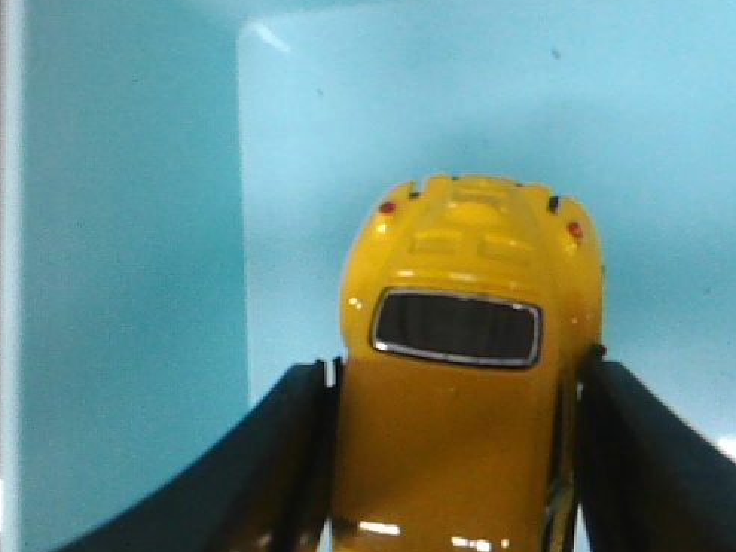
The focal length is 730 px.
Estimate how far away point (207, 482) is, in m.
0.080
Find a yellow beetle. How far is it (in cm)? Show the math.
Location: (472, 293)
Edges: (342, 400), (574, 411)
Apparent size = √((574 - 342)² + (411 - 400)²) = 232 px
Physical size ≈ 3.7 cm
Distance = focal length × physical size / apparent size = 730 × 3.7 / 232 = 11.6 cm
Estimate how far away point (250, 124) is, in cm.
26.4
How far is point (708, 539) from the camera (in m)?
0.070
